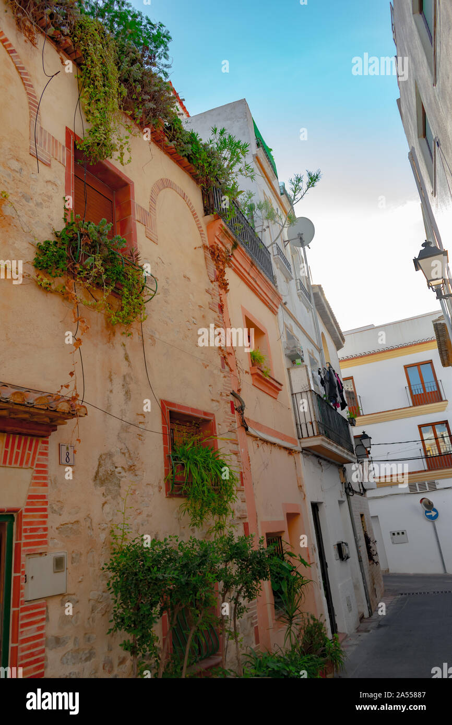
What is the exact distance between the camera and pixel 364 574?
14109mm

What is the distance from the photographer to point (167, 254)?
22.3 feet

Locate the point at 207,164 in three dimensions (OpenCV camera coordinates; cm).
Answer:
(-31, -338, 836)

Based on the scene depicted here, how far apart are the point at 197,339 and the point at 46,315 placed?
2944mm

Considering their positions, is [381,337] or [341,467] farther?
[381,337]

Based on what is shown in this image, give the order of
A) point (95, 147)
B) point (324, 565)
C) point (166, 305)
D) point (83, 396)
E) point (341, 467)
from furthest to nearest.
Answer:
1. point (341, 467)
2. point (324, 565)
3. point (166, 305)
4. point (95, 147)
5. point (83, 396)

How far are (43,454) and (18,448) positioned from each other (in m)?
0.25

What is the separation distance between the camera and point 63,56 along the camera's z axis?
5.46 meters

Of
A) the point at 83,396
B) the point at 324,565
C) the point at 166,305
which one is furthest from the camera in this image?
the point at 324,565

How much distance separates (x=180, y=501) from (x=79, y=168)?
404 cm

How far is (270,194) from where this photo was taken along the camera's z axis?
44.5 ft

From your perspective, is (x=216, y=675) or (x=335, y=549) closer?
(x=216, y=675)

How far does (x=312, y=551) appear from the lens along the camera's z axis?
9.47 metres

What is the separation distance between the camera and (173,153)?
759 centimetres

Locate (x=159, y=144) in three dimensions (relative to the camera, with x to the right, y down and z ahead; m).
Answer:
(-0.99, -3.26, 7.34)

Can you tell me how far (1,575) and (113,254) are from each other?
3114 millimetres

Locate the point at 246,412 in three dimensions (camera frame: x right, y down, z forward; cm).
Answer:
(33, 82, 802)

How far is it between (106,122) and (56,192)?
131 cm

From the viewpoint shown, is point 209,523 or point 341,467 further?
point 341,467

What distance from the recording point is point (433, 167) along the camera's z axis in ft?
26.6

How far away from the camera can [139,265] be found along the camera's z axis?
5727 millimetres

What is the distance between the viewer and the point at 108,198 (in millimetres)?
6133

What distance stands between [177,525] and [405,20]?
27.2 feet
